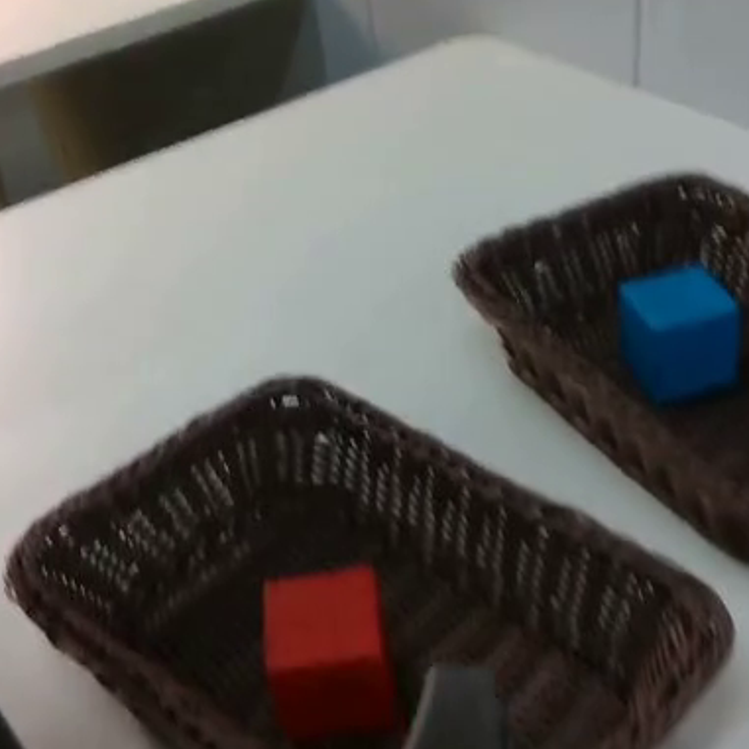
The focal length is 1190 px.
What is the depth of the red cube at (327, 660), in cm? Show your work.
True span ≈ 6.6 cm
Edges: (314, 574), (338, 731)
Apparent span = √((338 − 314)² + (731 − 574)²) = 159 px
Distance from the camera = focal length × true span / apparent span = 1190 × 6.6 / 159 = 49.4 cm
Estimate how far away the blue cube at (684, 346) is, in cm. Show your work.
True span ≈ 7.1 cm
Edges: (666, 272), (696, 396)
Apparent span = √((696 − 666)² + (396 − 272)²) = 128 px
Distance from the camera = focal length × true span / apparent span = 1190 × 7.1 / 128 = 66.0 cm
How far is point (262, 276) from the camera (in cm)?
84.7
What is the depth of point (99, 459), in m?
0.700
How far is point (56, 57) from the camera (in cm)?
123.5
